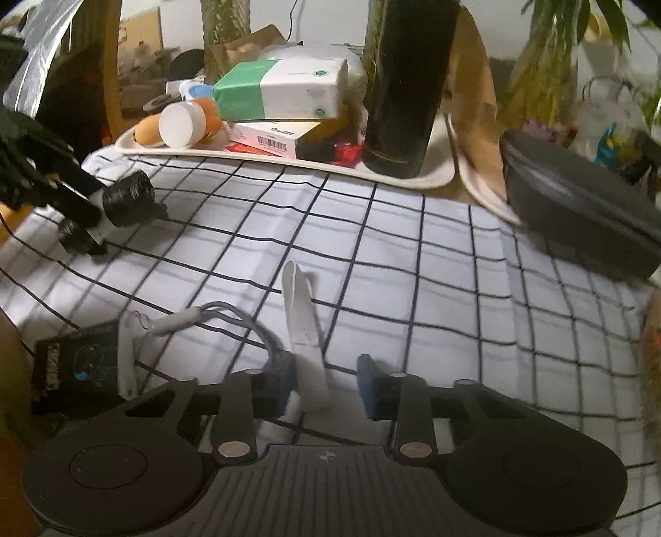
What distance separates the point at <333, 393> from the camera, in m? Digits only.
=> 0.159
how far away is the point at <278, 452> from the camera in this shot
[m] Digits only.
=> 0.055
In this picture, how far from the camera is the point at <189, 329>, in m? Digits only.
=> 0.179
camera to the point at <165, 196> distance pls
[m] Digits only.
=> 0.260
In this photo, does the point at <236, 114> lie less than 0.16 metres from the point the shot was taken from? (yes/no)
=> no
